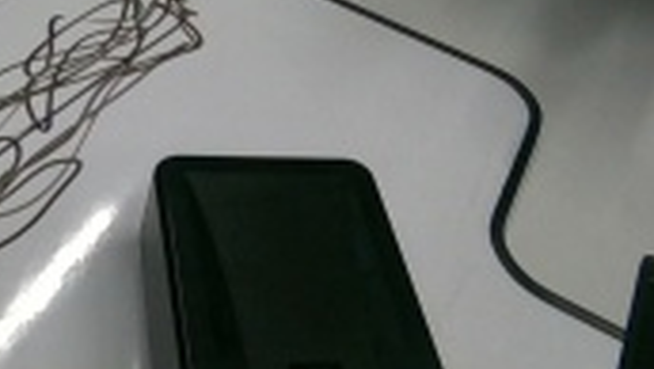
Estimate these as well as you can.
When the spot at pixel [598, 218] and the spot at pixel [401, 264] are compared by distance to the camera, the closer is the spot at pixel [401, 264].
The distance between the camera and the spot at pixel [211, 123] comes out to 229 mm.
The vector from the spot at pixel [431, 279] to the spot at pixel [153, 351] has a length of 77 mm.
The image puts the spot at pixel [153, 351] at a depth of 166 mm.
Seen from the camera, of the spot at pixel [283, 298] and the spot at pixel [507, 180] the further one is the spot at pixel [507, 180].
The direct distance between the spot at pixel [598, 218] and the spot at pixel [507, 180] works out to 28 mm.
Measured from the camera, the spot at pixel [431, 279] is 213 mm away.
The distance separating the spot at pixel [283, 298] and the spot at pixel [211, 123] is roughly 86 mm.
